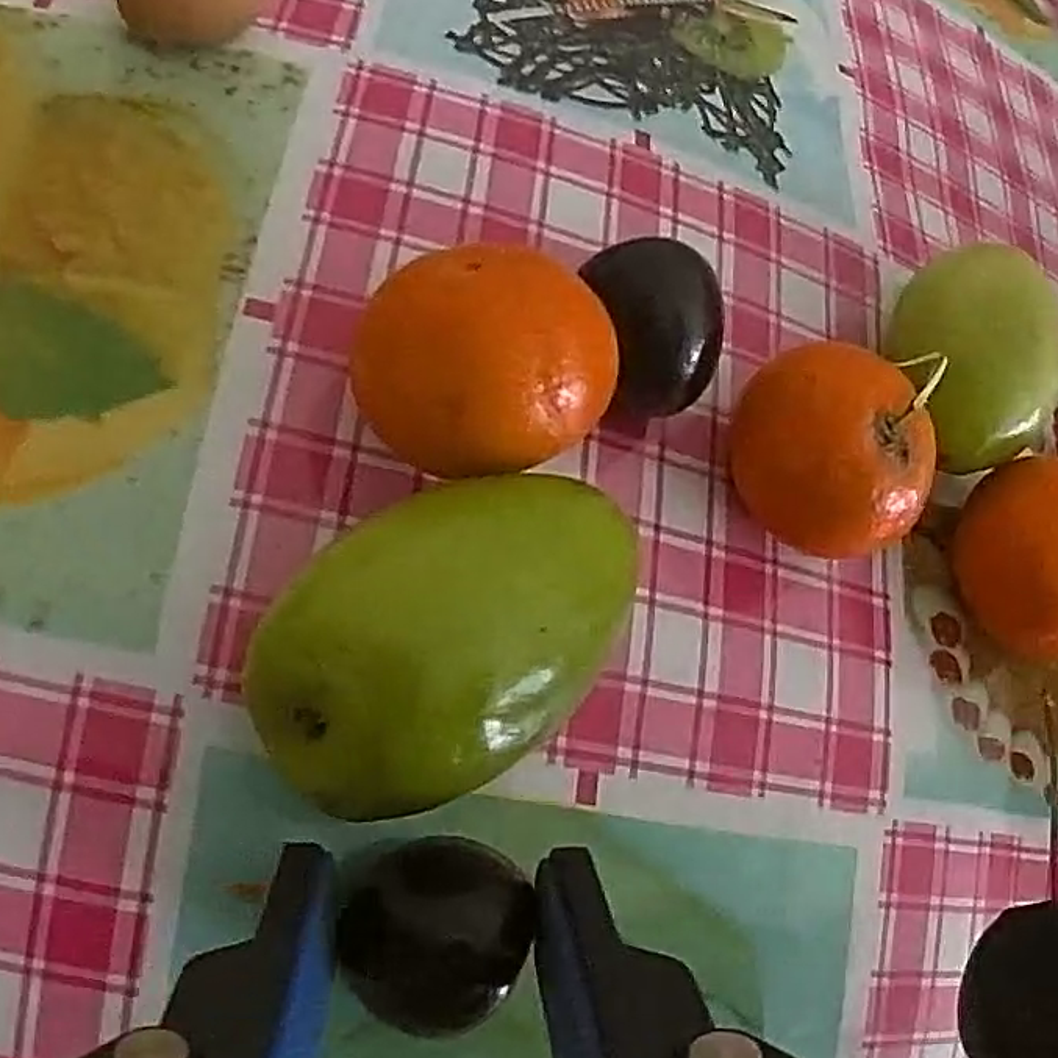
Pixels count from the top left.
**Using the wrist camera's axes, express the position of the dark fruit at pixel (438, 919) relative to the green mango at pixel (455, 622) as left/right, up/down and forward/back distances. (in centimeters)**
left by 0.2, then down by 3.7, then forward by 0.4

**width of the green mango less than 2 cm? Return a boolean.**
False

